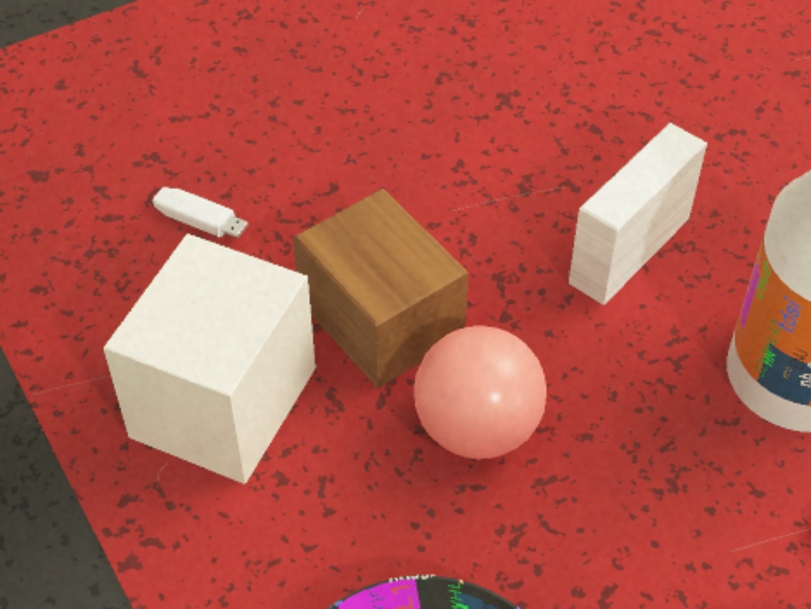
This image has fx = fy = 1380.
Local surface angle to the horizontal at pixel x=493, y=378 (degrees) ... 24
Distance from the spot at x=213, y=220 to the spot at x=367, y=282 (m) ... 0.086
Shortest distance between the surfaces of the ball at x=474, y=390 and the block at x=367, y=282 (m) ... 0.012
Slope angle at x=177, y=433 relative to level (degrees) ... 90
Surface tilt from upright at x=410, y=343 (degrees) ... 0
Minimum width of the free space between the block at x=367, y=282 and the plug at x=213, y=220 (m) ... 0.037
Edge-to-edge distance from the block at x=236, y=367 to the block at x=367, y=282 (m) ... 0.012
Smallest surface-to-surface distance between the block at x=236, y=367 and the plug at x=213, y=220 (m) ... 0.041
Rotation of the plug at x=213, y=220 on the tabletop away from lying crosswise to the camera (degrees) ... 27
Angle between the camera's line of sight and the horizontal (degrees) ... 51
